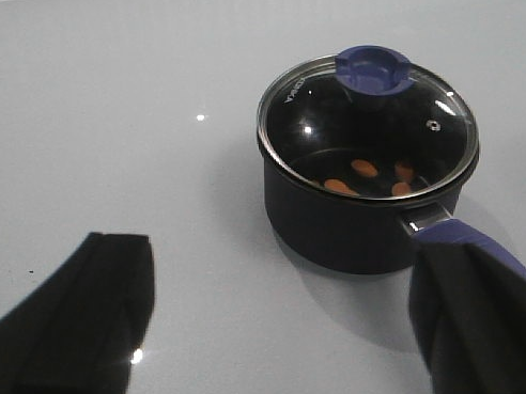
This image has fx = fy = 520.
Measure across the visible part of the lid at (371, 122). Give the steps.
True span ≈ 16.9 cm
Edges: (259, 122), (474, 122)
Span in pixels = 474 - 259 = 215 px
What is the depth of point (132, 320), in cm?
9.5
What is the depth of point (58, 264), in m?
0.423
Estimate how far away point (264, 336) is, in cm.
37.7
